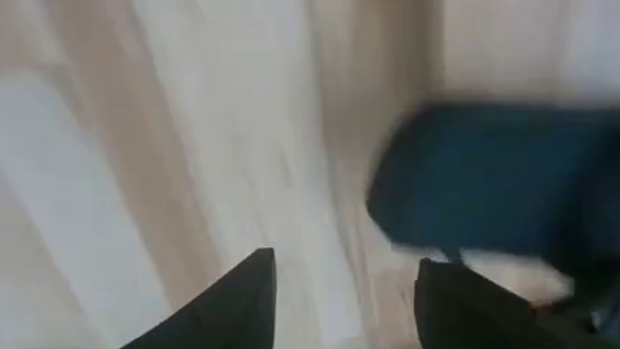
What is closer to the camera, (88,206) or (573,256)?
(88,206)

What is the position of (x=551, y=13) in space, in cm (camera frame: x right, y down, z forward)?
(11.4, -7.6, 22.2)

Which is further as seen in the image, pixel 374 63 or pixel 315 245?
pixel 315 245

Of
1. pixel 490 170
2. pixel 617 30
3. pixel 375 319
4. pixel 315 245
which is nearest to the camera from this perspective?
pixel 490 170

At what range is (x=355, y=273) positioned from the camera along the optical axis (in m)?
0.32

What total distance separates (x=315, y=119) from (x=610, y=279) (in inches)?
7.23

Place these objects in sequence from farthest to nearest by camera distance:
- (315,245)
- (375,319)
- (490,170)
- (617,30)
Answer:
(375,319) → (315,245) → (617,30) → (490,170)

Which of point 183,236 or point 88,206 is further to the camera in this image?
point 183,236

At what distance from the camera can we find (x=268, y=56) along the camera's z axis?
0.23m

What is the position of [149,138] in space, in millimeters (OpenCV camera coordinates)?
(-79, -18, 228)

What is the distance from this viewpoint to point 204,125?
9.23 inches

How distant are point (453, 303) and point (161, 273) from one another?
0.22 metres

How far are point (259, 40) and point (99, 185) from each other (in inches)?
4.22

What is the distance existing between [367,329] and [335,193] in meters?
0.13

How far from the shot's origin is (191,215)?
0.26 meters

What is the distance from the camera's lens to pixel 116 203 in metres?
0.24

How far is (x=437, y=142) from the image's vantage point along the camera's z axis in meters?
0.20

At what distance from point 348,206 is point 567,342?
228 mm

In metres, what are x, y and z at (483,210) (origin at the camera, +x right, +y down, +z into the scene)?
(0.083, 0.018, 0.223)

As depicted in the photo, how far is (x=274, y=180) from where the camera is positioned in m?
0.26

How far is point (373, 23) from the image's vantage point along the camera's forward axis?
24.3cm

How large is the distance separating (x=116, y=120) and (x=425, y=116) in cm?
14.3

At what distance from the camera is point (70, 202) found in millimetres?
228
